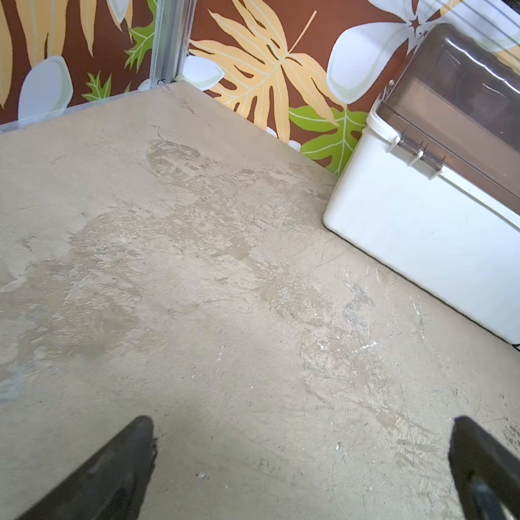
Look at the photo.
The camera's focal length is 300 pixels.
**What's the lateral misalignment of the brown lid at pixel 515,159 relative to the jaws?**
Right 0.209 m.

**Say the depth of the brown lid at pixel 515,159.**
0.288 m.

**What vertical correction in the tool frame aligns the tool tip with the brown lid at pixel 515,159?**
Up 0.043 m.

